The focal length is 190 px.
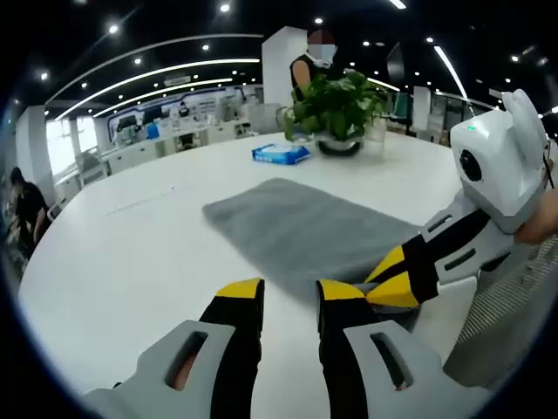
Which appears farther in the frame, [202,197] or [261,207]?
[202,197]

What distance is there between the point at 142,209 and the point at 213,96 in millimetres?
6051

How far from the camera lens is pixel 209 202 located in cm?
36.3

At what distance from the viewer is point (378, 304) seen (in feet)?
0.404

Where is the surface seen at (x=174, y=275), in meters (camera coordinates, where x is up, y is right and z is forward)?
(-0.094, -0.144, 0.194)

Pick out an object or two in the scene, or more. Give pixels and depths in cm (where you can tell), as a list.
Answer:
- blue wipes pack [281, 154]: 53.9 cm
- potted plant [336, 105]: 49.2 cm
- folded grey towel [301, 230]: 26.4 cm
- person [315, 61]: 121.8 cm
- round white table [130, 253]

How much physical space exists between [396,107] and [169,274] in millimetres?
2119

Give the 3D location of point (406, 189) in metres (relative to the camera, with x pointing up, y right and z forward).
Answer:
(0.031, 0.296, 0.385)

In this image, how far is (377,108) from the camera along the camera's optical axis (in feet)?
1.657

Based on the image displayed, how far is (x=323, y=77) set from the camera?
1.623ft

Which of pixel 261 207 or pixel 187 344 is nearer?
pixel 187 344

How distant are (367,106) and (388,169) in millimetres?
207

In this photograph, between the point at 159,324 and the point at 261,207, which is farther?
the point at 261,207

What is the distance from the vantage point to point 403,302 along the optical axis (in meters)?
0.106

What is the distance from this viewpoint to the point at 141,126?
364.7 cm

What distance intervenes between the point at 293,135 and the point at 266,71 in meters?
3.759

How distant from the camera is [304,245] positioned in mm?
236

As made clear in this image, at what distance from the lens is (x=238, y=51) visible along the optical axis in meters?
3.508
